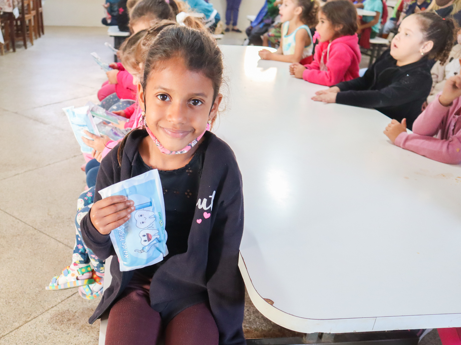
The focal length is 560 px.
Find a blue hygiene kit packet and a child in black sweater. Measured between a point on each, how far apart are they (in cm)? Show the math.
Blue hygiene kit packet: at (140, 223), depth ≈ 117.0 cm
Child in black sweater: at (399, 70), depth ≈ 199.9 cm
Offset across the image ≈ 102.6 cm
Depth offset = 199.9 − 117.0 = 82.9 cm
Distance = √(offset across the image² + depth offset²) = √(102.6² + 82.9²) = 131.9 cm
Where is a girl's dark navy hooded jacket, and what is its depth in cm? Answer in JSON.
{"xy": [201, 252], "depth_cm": 123.4}
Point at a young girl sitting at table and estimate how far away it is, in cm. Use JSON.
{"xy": [101, 145], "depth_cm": 169.2}
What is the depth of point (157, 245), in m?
1.19
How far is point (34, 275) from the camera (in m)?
1.90
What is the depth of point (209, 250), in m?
1.27
